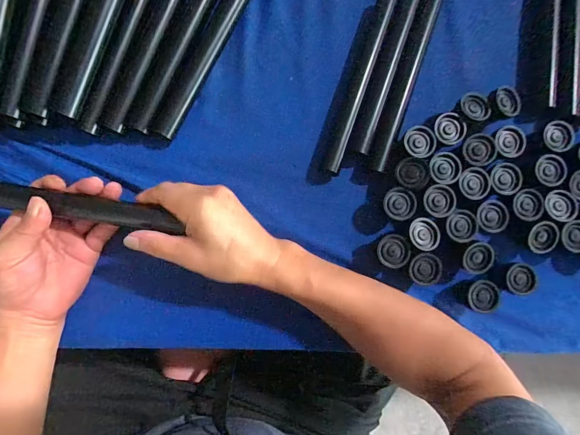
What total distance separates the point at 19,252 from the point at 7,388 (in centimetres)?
12.4

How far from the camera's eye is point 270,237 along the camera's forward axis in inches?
12.12

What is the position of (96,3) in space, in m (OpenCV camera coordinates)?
(-0.195, -0.216, 0.319)

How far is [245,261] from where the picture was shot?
285 millimetres

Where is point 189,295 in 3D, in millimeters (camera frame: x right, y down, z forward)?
(-139, 108, 439)

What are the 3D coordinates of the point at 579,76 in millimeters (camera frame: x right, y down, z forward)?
(337, -165, 369)

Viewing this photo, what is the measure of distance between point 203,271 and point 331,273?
0.396ft

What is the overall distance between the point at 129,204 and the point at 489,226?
0.376m

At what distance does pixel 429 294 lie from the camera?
0.350m

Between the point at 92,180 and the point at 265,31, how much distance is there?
25.3cm

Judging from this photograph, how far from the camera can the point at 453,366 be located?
0.920ft

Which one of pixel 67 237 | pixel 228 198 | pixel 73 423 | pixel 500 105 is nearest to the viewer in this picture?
pixel 228 198

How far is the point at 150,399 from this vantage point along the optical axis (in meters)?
0.419

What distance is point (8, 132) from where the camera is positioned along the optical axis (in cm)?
34.2

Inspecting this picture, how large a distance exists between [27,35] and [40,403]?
35.8 centimetres

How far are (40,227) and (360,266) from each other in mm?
317

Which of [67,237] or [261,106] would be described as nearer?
[67,237]

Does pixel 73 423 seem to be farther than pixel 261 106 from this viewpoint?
Yes

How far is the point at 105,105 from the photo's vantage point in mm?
343

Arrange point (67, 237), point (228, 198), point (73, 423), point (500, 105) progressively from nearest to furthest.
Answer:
point (228, 198) → point (67, 237) → point (500, 105) → point (73, 423)

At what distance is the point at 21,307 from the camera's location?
0.294 metres

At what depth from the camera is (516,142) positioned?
1.146 ft

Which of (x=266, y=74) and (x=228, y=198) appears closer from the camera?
(x=228, y=198)
